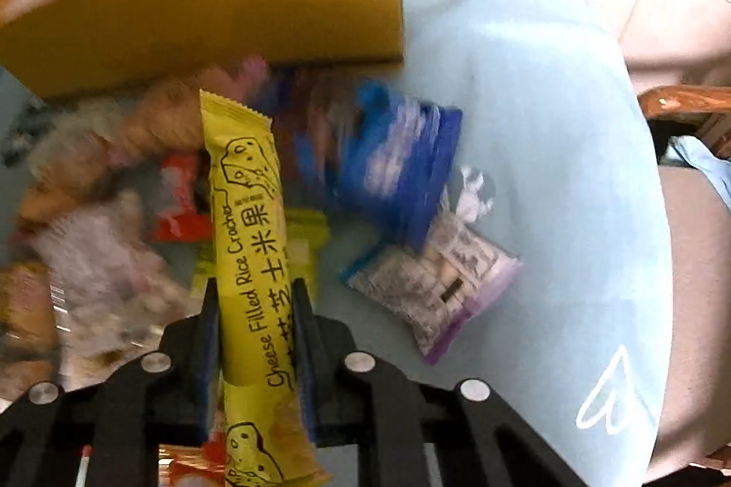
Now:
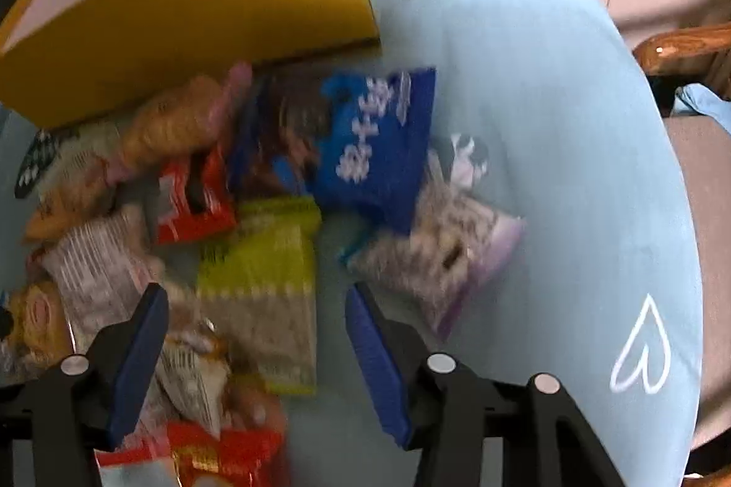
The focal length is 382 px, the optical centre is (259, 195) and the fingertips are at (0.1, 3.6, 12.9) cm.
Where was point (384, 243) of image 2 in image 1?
[387, 267]
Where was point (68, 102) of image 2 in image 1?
[69, 74]
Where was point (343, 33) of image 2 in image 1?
[367, 45]
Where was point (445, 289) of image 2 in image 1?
[440, 320]
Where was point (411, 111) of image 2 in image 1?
[438, 142]
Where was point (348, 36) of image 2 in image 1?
[371, 50]
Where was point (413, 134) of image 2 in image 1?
[436, 164]
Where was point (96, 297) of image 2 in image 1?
[91, 288]
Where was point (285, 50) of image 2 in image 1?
[304, 54]
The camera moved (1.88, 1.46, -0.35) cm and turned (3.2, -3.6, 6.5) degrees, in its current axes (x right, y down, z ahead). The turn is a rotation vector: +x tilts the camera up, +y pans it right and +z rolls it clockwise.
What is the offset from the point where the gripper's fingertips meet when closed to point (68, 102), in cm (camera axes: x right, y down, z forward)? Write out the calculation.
Same point in image 1: (69, 74)
Lens distortion: significant, but it mostly cancels in the depth
Without the rotation = (69, 74) rotated by (-3.2, 3.6, -6.5) degrees = (90, 120)
Shift in x = 90 − 68 = 22 px
Pixels from centre = 90 − 259 = -169 px
Depth = (focal length × move right − pixels from centre × move ahead) ÷ shift = (382 × 1.88 − (-169) × (-0.35)) ÷ 22 = (718.16 − 59.15) ÷ 22 = 659.01 ÷ 22 = 30.0 cm
Right of the camera ≈ -16.8 cm
Down from the camera ≈ -8.2 cm
Offset = (right, down, depth) − fingertips = (-16.8, -8.2, 30.0) − (0.1, 3.6, 12.9) = (-16.9, -11.8, 17.1) cm
Is that point where the fingertips would close? no
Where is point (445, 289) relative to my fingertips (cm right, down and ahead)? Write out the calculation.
Same point in image 1: (440, 320)
Lens distortion: too large to triangulate
Depth by eye ≈ 15.7 cm
Right of the camera ≈ 8.6 cm
Down from the camera ≈ 4.3 cm
Offset = (right, down, depth) − fingertips = (8.6, 4.3, 15.7) − (0.1, 3.6, 12.9) = (8.5, 0.7, 2.8) cm
Is that point where the fingertips would close? no
